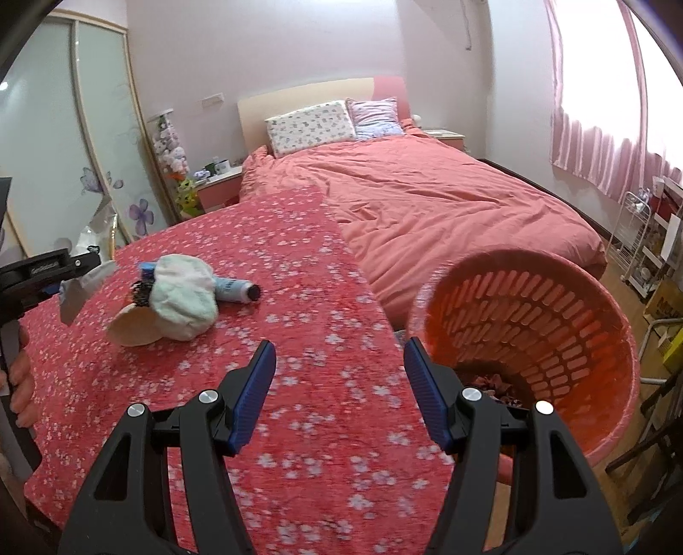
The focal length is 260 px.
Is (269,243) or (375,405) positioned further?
(269,243)

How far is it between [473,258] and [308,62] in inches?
91.07

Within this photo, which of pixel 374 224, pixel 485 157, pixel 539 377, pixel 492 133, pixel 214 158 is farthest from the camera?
pixel 485 157

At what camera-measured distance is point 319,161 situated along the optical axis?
156.7 centimetres

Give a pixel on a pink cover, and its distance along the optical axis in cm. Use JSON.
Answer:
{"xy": [427, 201], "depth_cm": 96.2}

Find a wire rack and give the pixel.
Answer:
(640, 239)

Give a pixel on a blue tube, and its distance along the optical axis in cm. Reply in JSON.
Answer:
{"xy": [235, 290], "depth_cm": 24.9}

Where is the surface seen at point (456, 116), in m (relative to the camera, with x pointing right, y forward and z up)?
(1.238, 2.245, 1.752)

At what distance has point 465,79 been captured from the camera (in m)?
1.981

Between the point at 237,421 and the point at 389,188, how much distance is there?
114.5cm

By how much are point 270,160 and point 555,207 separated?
1.747 meters

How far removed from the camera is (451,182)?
1.082 meters

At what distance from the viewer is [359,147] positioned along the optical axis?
67.62 inches

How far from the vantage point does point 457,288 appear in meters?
0.294

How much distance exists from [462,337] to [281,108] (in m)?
2.165

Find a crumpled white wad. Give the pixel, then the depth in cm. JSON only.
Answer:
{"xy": [184, 295], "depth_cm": 21.9}

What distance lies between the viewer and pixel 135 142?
1423mm

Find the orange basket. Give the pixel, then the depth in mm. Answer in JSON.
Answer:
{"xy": [555, 325], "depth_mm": 279}

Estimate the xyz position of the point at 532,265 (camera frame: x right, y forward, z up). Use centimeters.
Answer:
(24.8, 27.7, 1.7)

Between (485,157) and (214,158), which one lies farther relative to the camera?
(485,157)

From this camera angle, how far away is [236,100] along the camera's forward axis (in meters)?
1.704

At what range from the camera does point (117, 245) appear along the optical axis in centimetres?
122.4
